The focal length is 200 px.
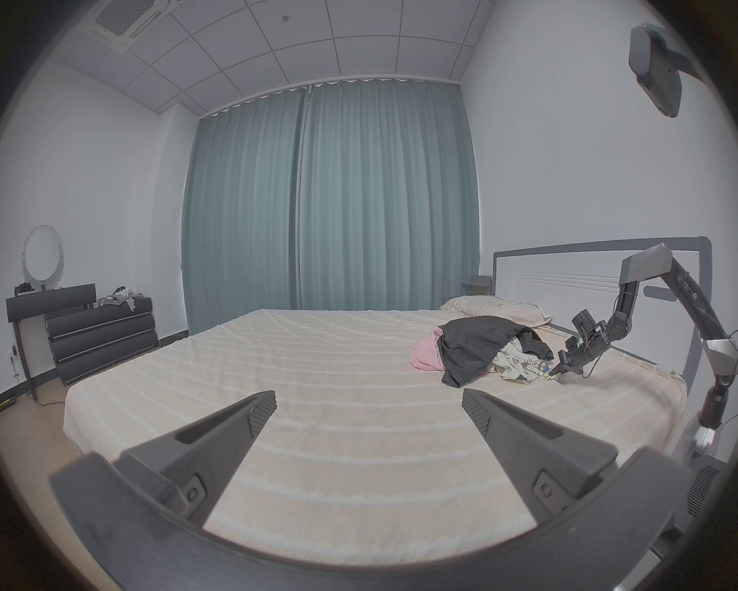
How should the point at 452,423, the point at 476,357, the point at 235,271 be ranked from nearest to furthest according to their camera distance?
1. the point at 452,423
2. the point at 476,357
3. the point at 235,271

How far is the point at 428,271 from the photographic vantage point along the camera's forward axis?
1.756 meters

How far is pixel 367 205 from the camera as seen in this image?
1.700 meters

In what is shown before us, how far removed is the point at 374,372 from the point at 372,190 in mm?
1614

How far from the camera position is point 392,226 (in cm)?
171.7

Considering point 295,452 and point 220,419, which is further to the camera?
point 295,452

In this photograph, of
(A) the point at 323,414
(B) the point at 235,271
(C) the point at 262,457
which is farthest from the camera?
(B) the point at 235,271

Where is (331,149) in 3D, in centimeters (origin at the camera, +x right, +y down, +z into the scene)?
(-35.1, -139.8, 164.3)

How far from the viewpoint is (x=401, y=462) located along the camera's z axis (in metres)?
0.270

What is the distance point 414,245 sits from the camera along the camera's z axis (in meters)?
1.736

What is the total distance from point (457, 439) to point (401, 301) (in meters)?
1.502

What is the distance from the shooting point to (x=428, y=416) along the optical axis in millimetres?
382

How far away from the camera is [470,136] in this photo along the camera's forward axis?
1.575 m

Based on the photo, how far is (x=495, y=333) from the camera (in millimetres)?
660

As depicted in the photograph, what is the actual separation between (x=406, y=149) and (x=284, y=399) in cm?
211.2

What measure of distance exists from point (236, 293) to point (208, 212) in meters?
0.990

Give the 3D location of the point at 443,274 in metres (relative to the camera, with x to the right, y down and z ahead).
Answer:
(0.721, -0.201, 1.833)

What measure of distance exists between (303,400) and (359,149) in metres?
2.035

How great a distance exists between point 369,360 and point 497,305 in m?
0.885

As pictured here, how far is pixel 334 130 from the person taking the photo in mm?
1617

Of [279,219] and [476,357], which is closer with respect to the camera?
[476,357]

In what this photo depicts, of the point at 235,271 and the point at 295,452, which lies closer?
the point at 295,452

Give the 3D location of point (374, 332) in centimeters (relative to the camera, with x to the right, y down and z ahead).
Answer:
(3.2, 18.3, 97.6)
